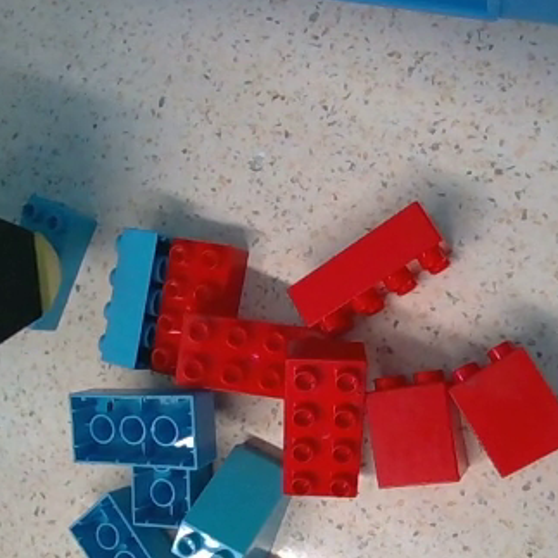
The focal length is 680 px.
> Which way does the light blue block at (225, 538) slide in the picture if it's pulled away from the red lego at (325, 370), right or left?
Left.
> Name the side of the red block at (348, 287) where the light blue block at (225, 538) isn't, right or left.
Right.
